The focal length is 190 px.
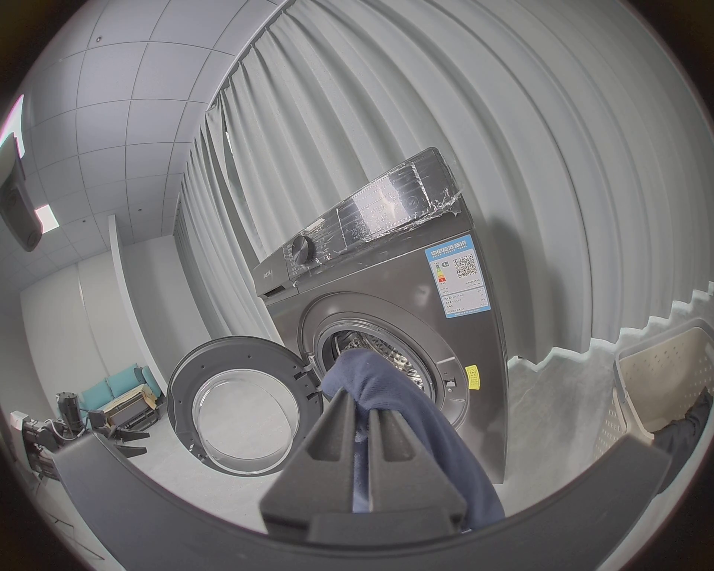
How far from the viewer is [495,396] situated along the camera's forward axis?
266 mm

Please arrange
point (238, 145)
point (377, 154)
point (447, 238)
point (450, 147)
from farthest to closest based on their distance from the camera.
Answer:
point (238, 145), point (377, 154), point (450, 147), point (447, 238)

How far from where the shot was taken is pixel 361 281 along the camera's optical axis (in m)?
0.342

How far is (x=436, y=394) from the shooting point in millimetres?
340

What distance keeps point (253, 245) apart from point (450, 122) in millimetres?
1403

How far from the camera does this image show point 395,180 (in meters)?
0.255

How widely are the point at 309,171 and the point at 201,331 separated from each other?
375.8 centimetres

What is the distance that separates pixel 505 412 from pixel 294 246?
533 millimetres

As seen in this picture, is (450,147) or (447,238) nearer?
(447,238)

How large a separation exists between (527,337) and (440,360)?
0.633m

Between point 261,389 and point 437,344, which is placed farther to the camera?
point 261,389

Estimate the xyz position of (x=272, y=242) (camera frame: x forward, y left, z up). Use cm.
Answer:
(123.2, 58.2, 28.9)

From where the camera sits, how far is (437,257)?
0.259 meters

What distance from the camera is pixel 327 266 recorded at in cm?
37.0

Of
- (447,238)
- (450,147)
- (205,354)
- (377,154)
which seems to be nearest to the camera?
(447,238)

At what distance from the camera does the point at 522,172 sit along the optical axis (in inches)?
20.76

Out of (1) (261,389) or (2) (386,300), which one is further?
(1) (261,389)

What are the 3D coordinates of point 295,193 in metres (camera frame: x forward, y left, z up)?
(1.034, 0.368, 0.530)

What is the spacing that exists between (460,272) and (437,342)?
129 millimetres

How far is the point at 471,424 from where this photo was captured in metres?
0.308

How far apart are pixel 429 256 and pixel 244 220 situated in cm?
150.0

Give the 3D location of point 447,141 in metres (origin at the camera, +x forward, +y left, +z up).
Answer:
(0.627, -0.363, 0.580)

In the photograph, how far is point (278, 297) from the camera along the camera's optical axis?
0.515 meters
